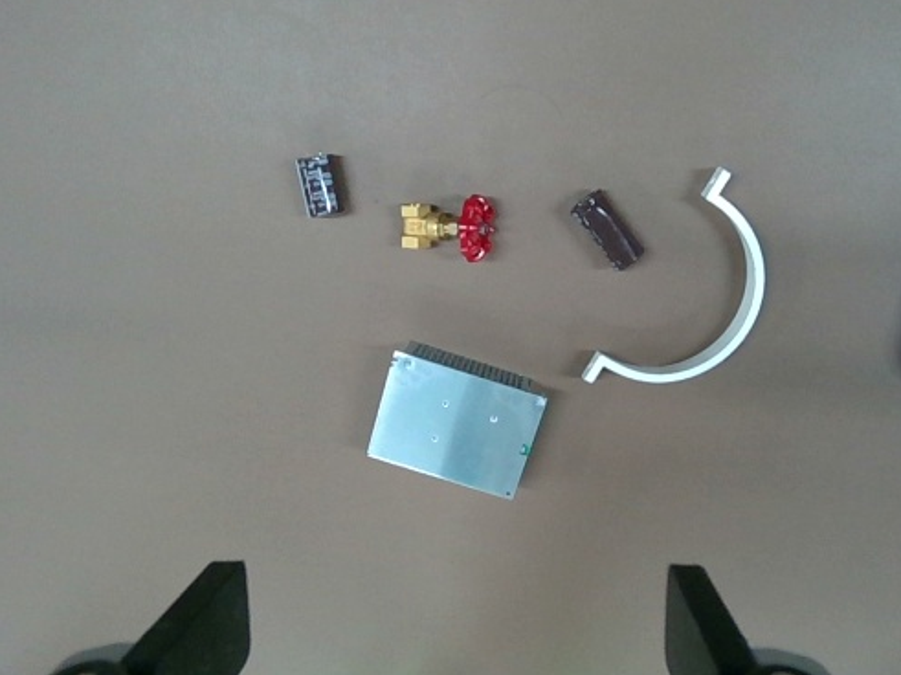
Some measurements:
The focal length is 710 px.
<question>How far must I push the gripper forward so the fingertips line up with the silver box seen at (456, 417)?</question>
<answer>0.422m ahead.</answer>
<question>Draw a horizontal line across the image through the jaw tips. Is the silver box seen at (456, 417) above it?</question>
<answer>Yes.</answer>
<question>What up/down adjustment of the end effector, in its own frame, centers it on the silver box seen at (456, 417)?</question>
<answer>It's 0.043m down.</answer>
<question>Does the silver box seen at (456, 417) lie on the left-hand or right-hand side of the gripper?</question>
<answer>Easy: left.</answer>
